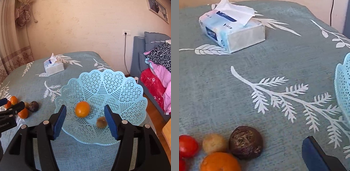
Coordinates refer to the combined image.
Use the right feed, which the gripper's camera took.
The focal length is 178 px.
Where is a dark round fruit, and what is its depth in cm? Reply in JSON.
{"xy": [245, 142], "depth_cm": 18.1}
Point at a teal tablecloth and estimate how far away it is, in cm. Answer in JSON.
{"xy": [184, 85], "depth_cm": 27.4}
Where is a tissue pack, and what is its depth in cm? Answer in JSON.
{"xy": [233, 30], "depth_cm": 30.8}
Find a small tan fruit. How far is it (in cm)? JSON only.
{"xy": [215, 144], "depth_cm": 17.8}
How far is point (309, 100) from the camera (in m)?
0.247
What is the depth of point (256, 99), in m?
0.250
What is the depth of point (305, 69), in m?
0.297
